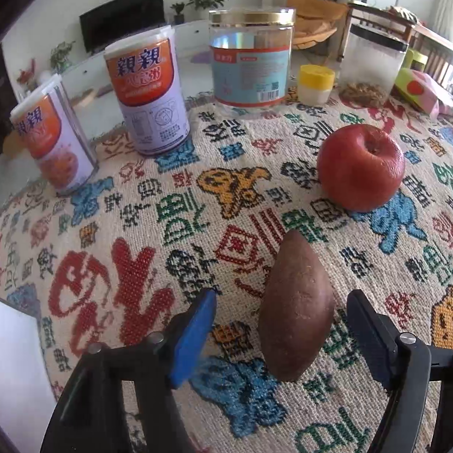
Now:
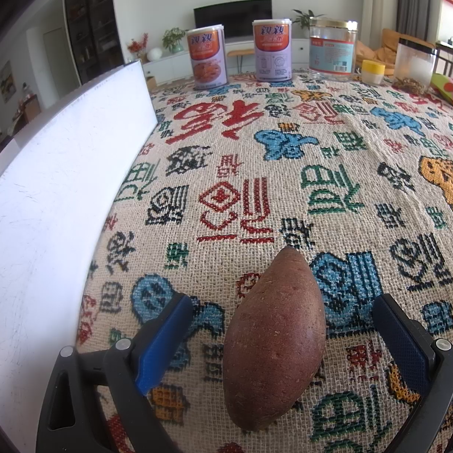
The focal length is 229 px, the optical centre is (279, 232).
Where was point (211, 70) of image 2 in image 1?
[63, 165]
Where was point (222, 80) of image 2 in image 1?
[84, 170]
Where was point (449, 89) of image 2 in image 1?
[415, 91]
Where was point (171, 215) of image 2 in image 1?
out of view
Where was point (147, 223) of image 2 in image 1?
out of view
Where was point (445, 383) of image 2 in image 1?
on the gripper
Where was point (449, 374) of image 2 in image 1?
on the gripper
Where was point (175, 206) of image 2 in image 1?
out of view
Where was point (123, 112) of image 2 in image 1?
out of view
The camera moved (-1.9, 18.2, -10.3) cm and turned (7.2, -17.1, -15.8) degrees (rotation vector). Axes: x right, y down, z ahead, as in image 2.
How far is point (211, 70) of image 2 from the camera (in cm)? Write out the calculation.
In image 1: (63, 165)
Lens distortion: too large to triangulate
Depth by eye ~ 29.8 cm
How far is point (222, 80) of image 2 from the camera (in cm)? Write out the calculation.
In image 1: (84, 170)
Lens distortion: too large to triangulate
Depth by eye ~ 32.3 cm
